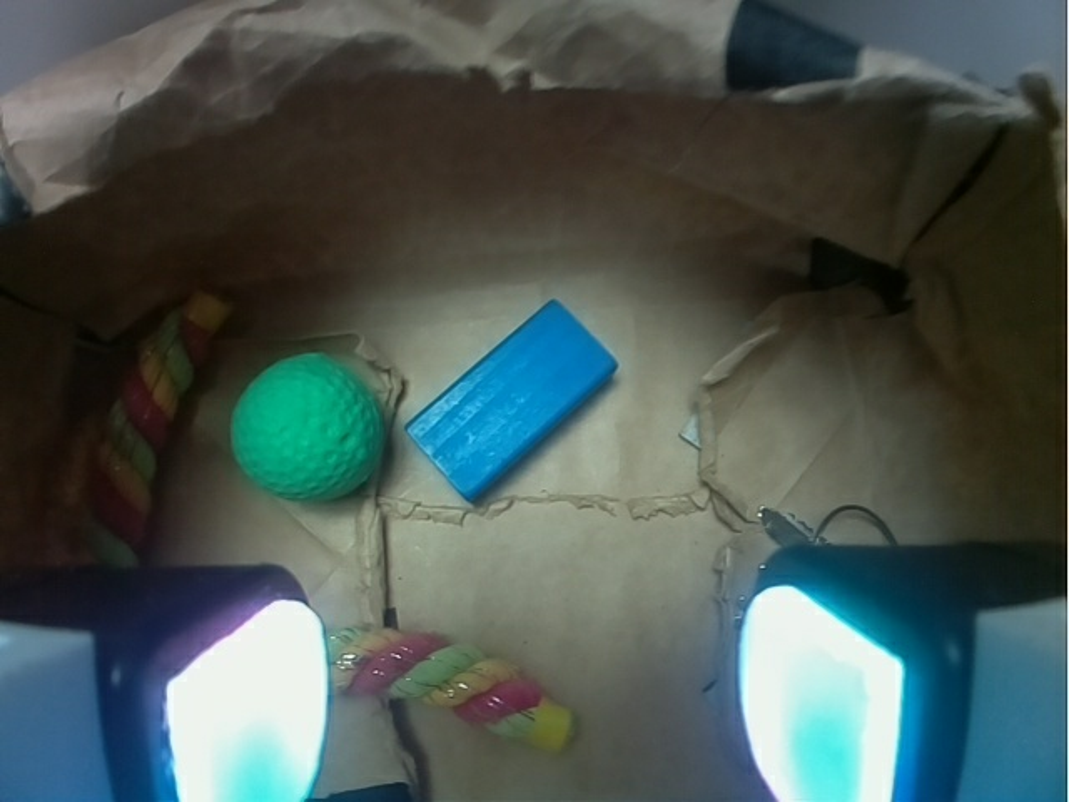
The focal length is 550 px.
Q1. In a horizontally flipped copy of this photo, which side of the green ball would the blue block seen at (498, 410) be on: left or right?
(1) right
(2) left
A1. (2) left

Q2. When pixel columns are numbered from the left, which object has the smaller column index, the green ball or the blue block seen at (498, 410)?
(1) the blue block
(2) the green ball
A2. (2) the green ball

